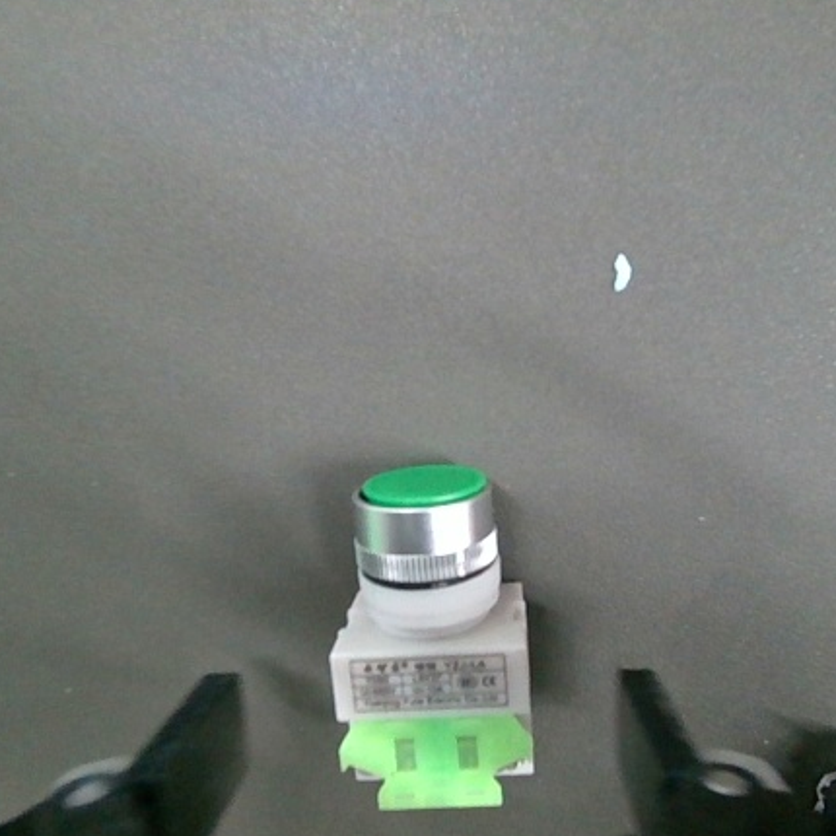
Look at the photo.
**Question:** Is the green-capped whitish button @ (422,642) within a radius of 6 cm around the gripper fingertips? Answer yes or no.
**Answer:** yes

